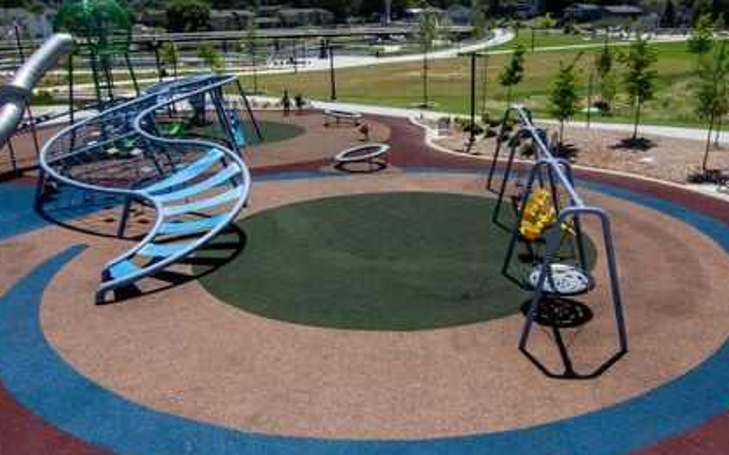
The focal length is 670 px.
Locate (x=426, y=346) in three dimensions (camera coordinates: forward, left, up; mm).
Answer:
(12572, -1196, -2257)

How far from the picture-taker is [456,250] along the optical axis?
57.2ft

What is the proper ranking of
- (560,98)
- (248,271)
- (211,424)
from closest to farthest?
1. (211,424)
2. (248,271)
3. (560,98)

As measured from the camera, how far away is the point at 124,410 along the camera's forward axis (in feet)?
36.2

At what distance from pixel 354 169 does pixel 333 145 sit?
545 cm

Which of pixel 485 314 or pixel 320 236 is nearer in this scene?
pixel 485 314

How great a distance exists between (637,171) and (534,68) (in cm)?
4893

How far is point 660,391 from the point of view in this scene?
35.4ft

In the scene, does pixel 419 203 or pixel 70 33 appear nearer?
pixel 419 203

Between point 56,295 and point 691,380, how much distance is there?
44.5 ft

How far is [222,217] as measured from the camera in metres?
19.7

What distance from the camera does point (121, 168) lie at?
27.5m

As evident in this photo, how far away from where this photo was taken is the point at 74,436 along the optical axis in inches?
411

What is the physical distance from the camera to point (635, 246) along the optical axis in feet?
57.3

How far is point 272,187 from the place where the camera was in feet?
80.8

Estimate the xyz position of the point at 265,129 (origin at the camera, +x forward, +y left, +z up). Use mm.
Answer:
(36750, 5177, 5173)

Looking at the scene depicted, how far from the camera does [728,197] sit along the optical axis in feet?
70.9

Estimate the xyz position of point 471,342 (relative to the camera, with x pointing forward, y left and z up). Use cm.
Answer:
(1261, -207, -221)

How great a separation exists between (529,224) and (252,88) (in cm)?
4814

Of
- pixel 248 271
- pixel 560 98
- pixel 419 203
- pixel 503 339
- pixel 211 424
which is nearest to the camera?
pixel 211 424

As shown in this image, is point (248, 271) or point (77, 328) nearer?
point (77, 328)

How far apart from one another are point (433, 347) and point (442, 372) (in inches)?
35.4

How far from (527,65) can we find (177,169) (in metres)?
59.3
